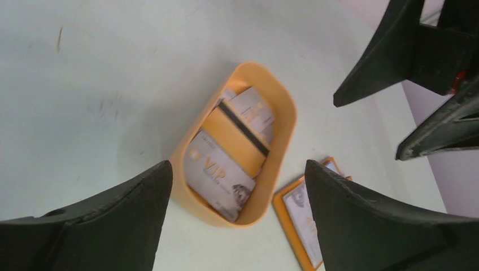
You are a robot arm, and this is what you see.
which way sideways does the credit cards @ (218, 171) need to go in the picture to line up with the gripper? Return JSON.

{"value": "right"}

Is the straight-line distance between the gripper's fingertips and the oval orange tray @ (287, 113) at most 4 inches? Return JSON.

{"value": false}

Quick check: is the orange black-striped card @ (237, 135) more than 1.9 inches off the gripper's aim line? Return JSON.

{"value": true}

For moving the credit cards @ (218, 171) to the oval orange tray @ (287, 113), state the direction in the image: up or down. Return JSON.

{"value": "up"}

